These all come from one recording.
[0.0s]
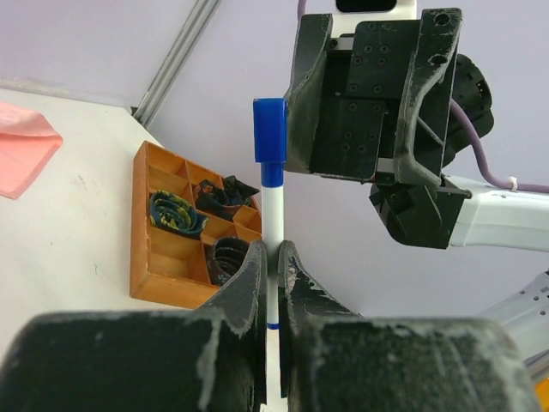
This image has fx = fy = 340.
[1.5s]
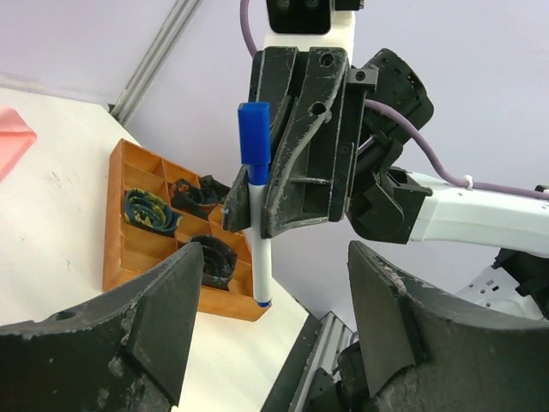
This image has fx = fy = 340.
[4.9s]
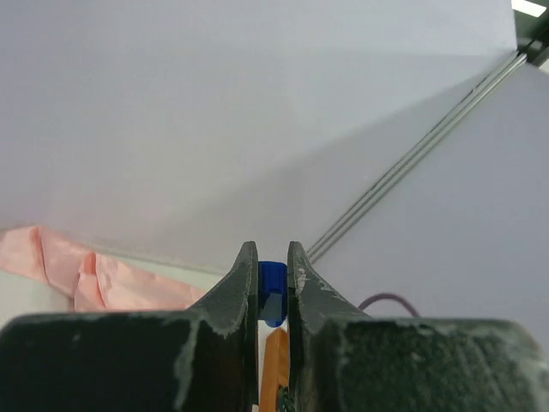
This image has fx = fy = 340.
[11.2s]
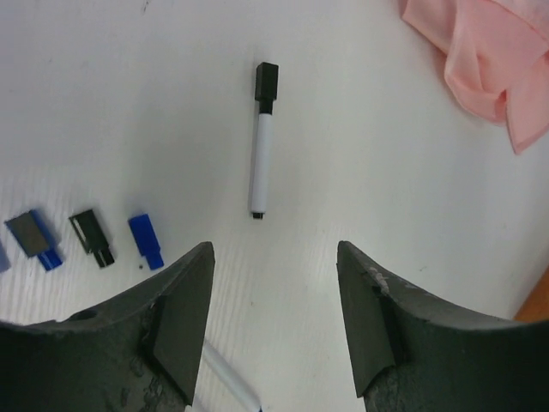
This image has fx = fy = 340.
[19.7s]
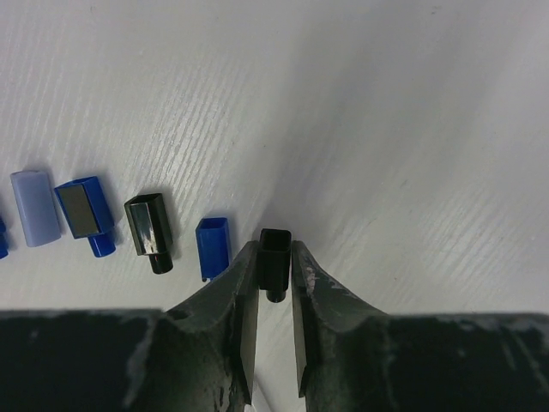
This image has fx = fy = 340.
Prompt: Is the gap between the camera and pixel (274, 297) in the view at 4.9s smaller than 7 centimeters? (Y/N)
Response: N

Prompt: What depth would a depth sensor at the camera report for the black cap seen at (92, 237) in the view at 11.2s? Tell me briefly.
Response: 18.0 centimeters.

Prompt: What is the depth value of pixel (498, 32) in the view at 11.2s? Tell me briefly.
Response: 28.5 centimeters, roughly.

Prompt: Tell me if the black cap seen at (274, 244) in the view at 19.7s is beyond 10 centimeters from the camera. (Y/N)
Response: Y

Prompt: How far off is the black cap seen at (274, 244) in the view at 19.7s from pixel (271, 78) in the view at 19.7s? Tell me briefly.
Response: Roughly 6.4 centimeters.

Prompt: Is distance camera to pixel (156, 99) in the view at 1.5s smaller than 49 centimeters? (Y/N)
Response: N

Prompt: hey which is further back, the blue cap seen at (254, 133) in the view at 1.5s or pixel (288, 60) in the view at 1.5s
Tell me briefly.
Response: pixel (288, 60) in the view at 1.5s

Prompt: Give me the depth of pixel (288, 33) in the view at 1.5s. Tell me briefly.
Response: 21.6 centimeters or so.

